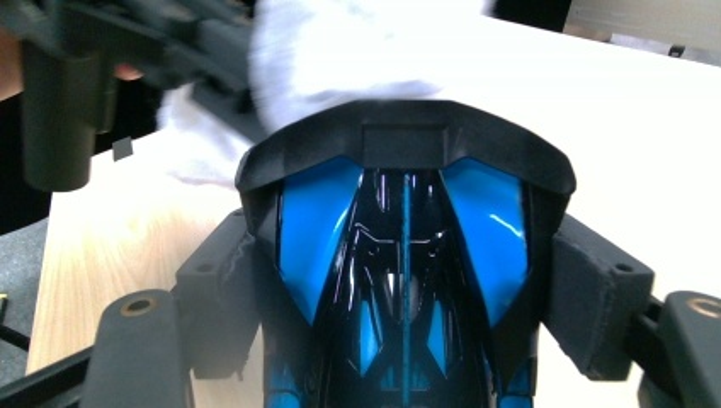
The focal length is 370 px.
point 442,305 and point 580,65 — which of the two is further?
point 580,65

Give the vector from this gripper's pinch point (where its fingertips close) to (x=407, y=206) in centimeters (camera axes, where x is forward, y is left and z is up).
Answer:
(-3.7, -0.1, 0.6)

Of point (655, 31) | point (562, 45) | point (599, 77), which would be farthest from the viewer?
point (655, 31)

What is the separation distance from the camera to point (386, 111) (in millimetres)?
72

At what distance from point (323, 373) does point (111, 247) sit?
294mm

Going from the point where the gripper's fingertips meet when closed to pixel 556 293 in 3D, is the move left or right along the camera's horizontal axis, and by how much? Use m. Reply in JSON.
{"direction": "right", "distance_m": 0.032}

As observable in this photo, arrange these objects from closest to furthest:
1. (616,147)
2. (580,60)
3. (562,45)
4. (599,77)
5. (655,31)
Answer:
(616,147)
(599,77)
(580,60)
(562,45)
(655,31)

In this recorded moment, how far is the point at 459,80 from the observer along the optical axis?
0.41 m

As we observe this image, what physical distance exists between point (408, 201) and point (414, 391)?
39 mm

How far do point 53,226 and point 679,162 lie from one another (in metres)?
0.52

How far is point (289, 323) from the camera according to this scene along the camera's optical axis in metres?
0.07

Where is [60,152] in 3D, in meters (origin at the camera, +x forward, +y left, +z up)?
(0.155, 0.127, 0.022)

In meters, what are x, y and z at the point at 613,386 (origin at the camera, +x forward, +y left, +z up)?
(0.166, -0.115, -0.083)

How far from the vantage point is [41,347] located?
0.769 feet

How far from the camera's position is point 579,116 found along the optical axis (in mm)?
325

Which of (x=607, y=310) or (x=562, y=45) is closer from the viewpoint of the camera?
(x=607, y=310)

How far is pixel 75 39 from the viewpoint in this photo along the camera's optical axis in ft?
0.33

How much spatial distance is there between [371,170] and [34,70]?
0.480 feet

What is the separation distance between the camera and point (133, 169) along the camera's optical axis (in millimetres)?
386

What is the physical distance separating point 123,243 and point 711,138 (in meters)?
0.46

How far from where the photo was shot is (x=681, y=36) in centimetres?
121.8

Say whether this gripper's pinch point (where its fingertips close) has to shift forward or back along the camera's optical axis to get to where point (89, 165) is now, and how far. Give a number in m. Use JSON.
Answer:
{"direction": "forward", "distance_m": 0.057}

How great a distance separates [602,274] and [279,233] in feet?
0.20

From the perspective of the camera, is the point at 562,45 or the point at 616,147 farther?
the point at 562,45

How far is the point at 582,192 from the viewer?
10.14 inches

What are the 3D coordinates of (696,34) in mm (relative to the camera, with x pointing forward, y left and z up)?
(1198, -1094, 549)

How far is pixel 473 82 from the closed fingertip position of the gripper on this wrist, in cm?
34.2
